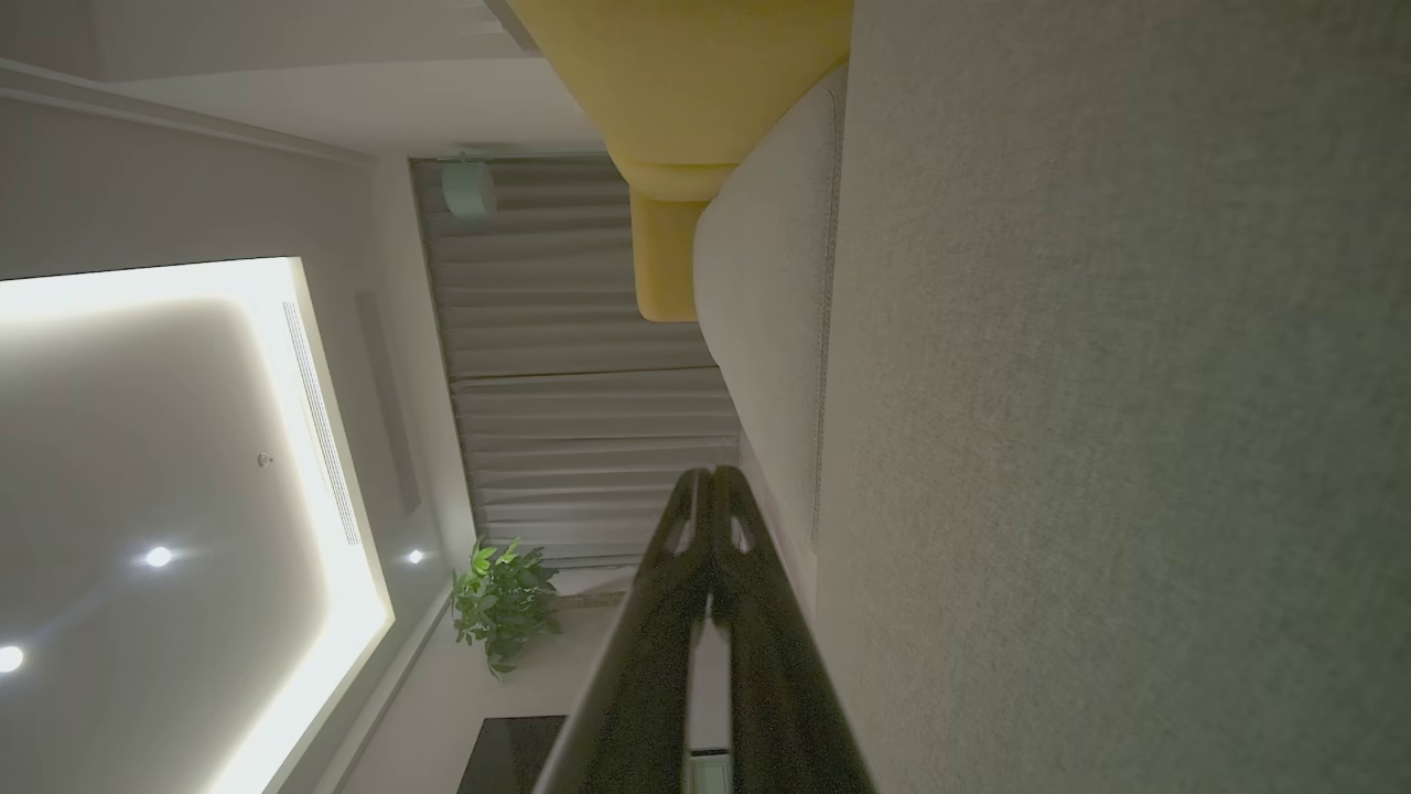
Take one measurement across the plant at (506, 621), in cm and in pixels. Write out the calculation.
Physical span ≈ 73.4 cm
Opposite edges: (502, 552), (509, 670)
Apparent span = √((509 - 502)² + (670 - 552)²) = 118 px
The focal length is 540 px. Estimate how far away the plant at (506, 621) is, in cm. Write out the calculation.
Distance from the camera = focal length · physical span / apparent span = 540 · 73.4 / 118 = 335.9 cm
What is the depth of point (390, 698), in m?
3.161
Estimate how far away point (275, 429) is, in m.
2.432
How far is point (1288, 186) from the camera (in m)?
0.095
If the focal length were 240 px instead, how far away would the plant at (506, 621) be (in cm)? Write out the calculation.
Distance from the camera = focal length · physical span / apparent span = 240 · 73.4 / 118 = 149.3 cm
